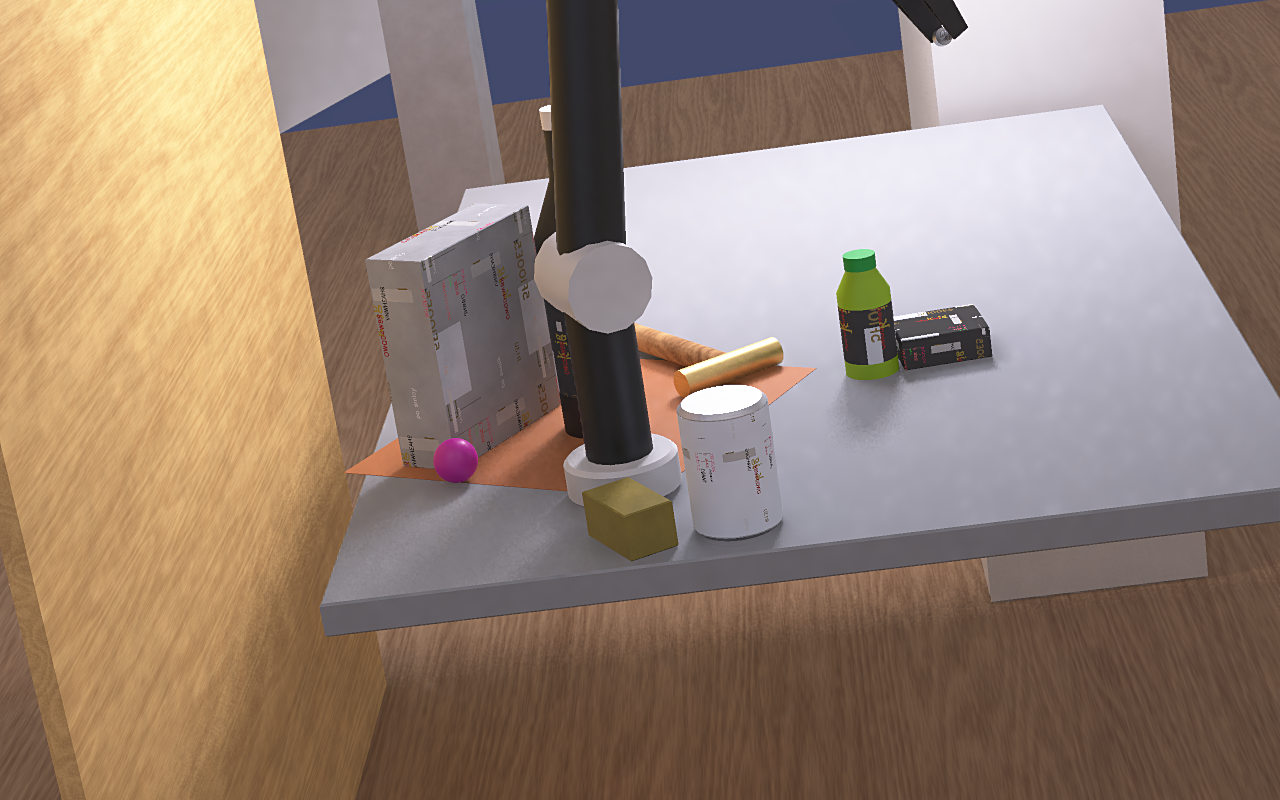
Prompt: Camera distance of the can at (730, 462)? Use a full sentence.
Response: The estimated depth of the can at (730, 462) from the camera is 2.09 m.

Prompt: Which one is deeper in the image, the block at (630, 518) or the spot at (397, 194)? Use a full sentence.
Response: Between the spot at (397, 194) and the block at (630, 518), the more distant from the lens is the spot at (397, 194).

Prompt: i need the depth for the ball at (455, 460)
Use a full sentence.
Response: The camera is separated from the ball at (455, 460) by 2.31 m.

Prompt: The spot at (563, 391) — depth? Use a full sentence.
Response: The estimated depth of the spot at (563, 391) from the camera is 2.39 m.

Prompt: Is the bottle at (866, 318) out past 1.1 m from the camera? (yes/no)
Response: yes

Prompt: How long would a straight line from the spot at (161, 196) to the bottle at (866, 318) be? Use a full sentence.
Response: Going straight from the spot at (161, 196) to the bottle at (866, 318) covers 0.76 m.

Prompt: How far is the spot at (247, 90) from where the picture was taken? Use a full sentence.
Response: The distance between the camera and the spot at (247, 90) comes out to 3.16 m.

